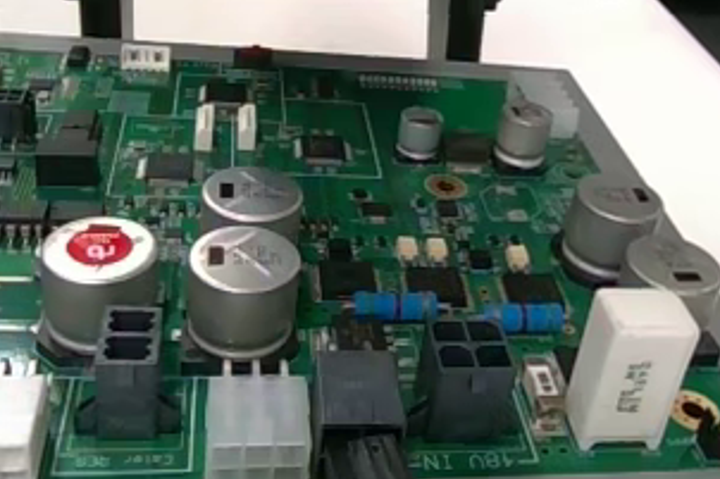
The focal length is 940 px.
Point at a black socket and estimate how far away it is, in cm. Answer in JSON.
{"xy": [351, 380], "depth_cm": 13.2}
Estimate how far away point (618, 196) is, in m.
0.186
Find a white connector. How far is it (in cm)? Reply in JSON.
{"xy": [258, 434], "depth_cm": 12.5}
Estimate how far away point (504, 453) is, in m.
0.139
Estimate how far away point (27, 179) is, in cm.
18.9
